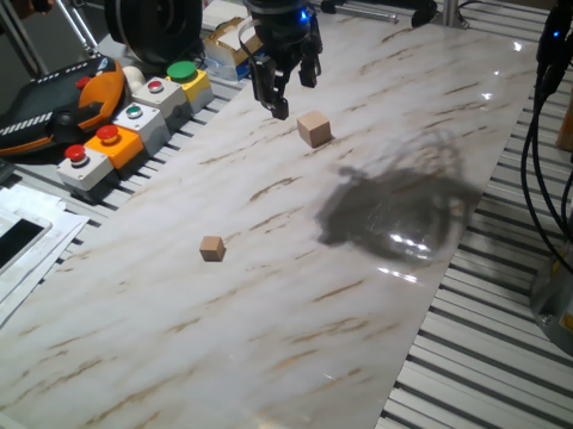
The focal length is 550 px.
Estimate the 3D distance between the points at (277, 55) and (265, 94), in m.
0.057
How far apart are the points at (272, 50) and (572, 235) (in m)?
0.467
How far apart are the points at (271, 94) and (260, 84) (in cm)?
2.1
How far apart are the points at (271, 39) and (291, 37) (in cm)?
2.7
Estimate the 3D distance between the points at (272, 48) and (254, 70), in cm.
3.9
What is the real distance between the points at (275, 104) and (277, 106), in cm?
0.6
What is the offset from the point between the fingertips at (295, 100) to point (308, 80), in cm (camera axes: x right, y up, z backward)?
1.8, 3.6, -1.8
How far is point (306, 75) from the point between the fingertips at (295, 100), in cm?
4.6
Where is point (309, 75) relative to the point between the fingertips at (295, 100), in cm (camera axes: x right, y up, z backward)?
2.1, 4.1, -0.9
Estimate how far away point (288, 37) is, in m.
0.730
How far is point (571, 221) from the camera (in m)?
0.725
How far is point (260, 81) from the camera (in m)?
0.748
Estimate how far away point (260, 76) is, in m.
0.744
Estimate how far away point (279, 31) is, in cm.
72.1
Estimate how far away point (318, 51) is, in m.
0.841
